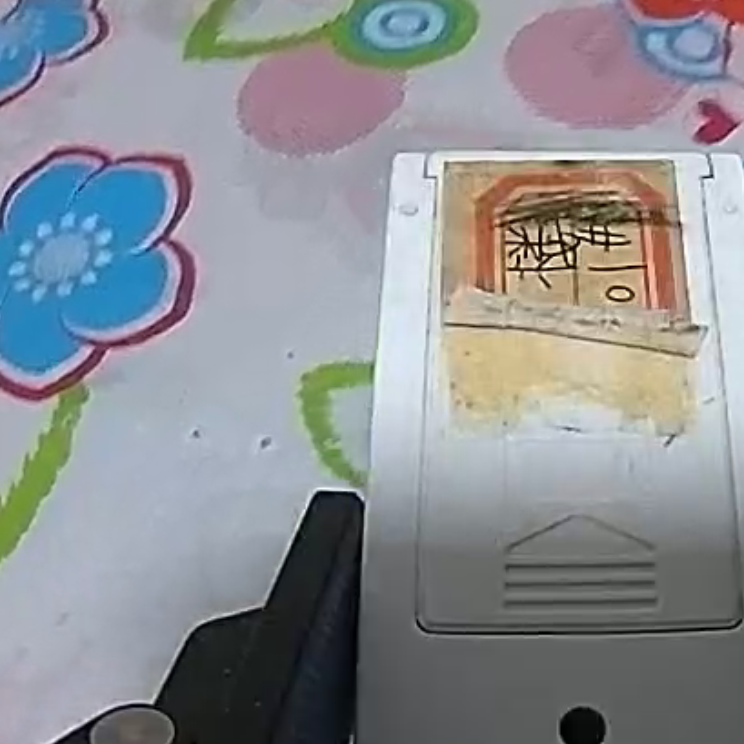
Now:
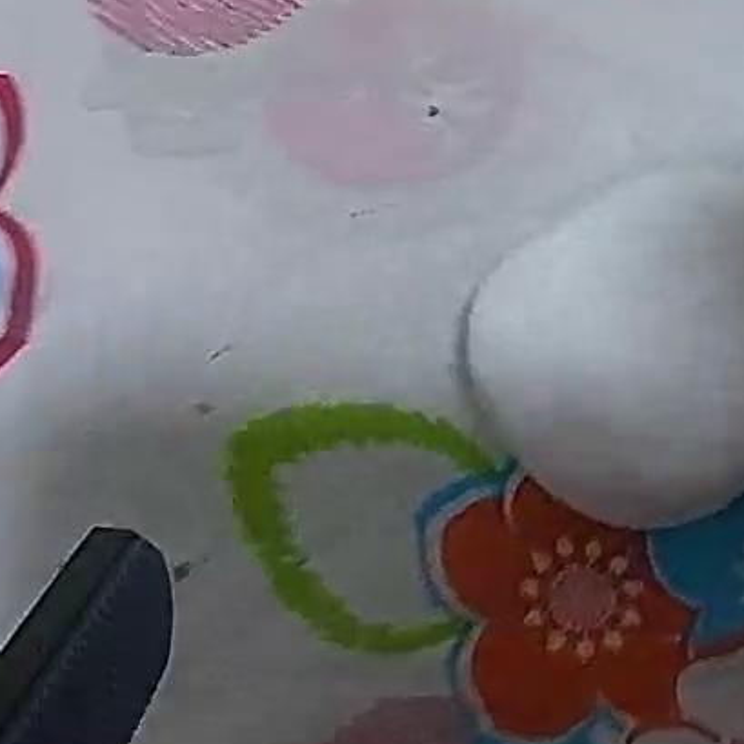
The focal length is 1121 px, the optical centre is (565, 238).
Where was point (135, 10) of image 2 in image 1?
[266, 123]
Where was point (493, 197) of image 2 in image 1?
hidden
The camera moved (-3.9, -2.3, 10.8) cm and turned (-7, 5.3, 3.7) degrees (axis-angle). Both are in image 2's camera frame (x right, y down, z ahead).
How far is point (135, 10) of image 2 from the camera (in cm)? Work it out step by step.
Same point in image 1: (266, 123)
Lens distortion: too large to triangulate
Depth by eye ≈ 20.7 cm
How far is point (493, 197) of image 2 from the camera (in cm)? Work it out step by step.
Same point in image 1: hidden, so can't triangulate
Depth by eye ≈ 18.0 cm
